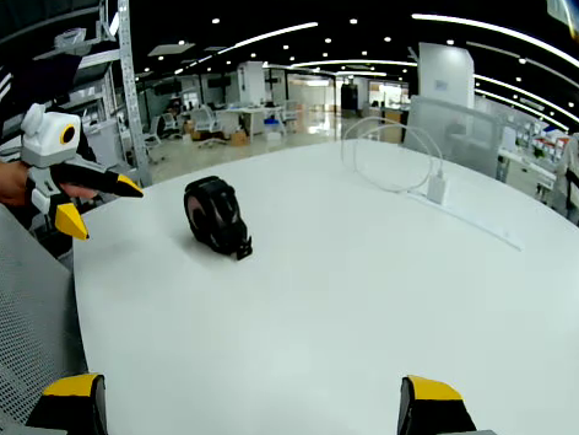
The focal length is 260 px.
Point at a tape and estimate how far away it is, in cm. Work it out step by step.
Position in the image: (216, 214)
Opposite edges: (201, 178), (228, 255)
Span in pixels = √((228 − 201)² + (255 − 178)²) = 82 px
True span ≈ 10.0 cm
Depth = focal length × true span ÷ span in pixels = 260 × 10.0 ÷ 82 = 31.7 cm
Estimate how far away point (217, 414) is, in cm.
15.4
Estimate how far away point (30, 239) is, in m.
0.260
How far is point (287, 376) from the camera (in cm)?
17.7
